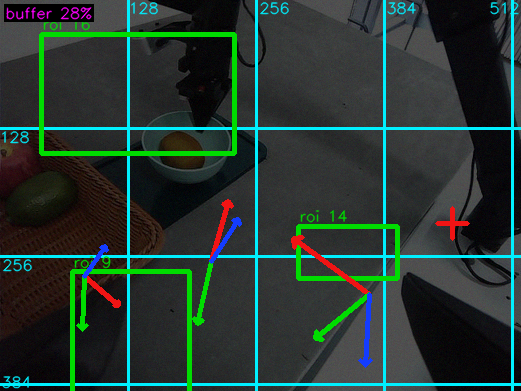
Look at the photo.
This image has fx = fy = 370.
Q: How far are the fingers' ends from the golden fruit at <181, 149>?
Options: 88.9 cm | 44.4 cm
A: 44.4 cm
